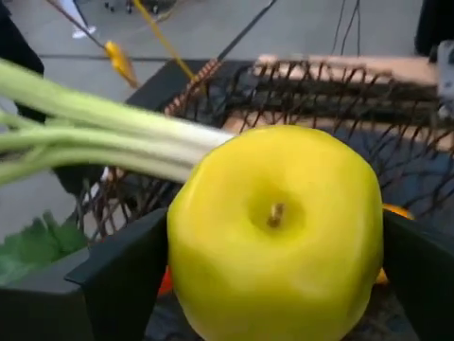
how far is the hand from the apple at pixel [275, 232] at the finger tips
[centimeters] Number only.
2.9
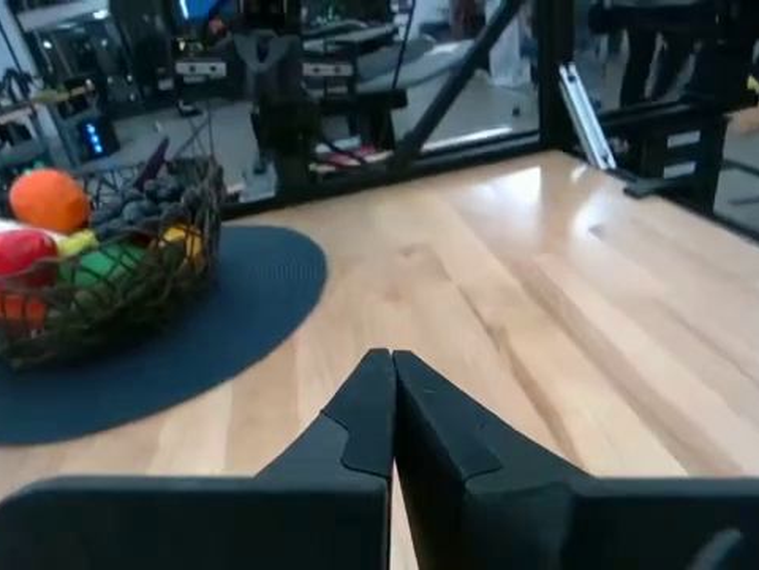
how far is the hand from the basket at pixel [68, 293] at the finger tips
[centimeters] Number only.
32.4
